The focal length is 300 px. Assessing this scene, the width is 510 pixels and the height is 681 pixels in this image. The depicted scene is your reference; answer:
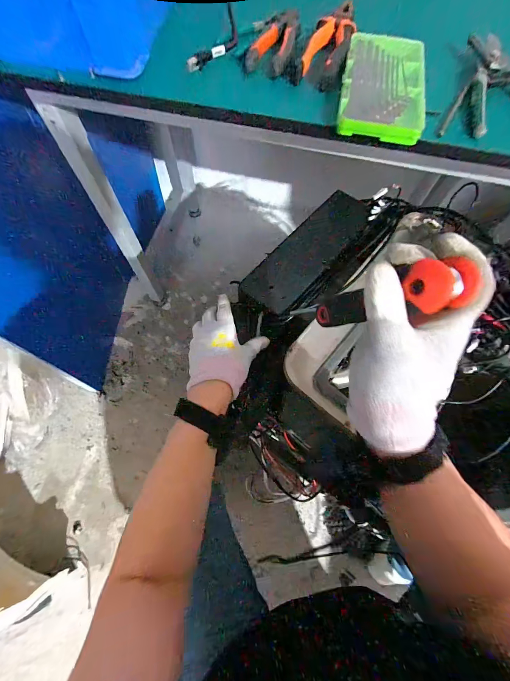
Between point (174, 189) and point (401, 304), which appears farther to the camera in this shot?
point (174, 189)

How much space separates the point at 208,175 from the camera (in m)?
1.21

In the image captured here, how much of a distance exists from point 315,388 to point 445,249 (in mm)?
224

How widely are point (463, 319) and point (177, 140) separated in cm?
122.1

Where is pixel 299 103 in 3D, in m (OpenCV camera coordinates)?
(0.064, -0.339, 0.427)

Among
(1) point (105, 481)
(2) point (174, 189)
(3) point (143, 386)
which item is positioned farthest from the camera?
(2) point (174, 189)

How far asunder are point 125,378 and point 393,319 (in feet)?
3.20

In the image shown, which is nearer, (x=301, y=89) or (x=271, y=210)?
(x=301, y=89)

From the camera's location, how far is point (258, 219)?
137.5 centimetres

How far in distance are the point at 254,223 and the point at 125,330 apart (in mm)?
764

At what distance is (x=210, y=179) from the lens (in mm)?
1218

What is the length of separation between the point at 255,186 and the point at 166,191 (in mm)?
379

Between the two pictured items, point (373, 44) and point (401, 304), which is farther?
point (373, 44)

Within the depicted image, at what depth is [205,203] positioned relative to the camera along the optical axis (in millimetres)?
1279

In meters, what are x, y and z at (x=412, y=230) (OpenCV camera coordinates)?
(0.261, -0.183, 0.495)

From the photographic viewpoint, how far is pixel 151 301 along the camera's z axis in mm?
1095

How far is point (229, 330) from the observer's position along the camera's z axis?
1.272 feet

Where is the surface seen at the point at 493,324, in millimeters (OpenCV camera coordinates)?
(307, -21, 383)

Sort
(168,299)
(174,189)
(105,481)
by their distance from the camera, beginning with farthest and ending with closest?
(174,189) > (168,299) > (105,481)

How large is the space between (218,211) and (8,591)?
135.7 centimetres

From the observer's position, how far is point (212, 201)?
1.28 meters

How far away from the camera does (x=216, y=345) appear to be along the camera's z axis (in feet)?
1.20

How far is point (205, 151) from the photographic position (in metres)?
1.13
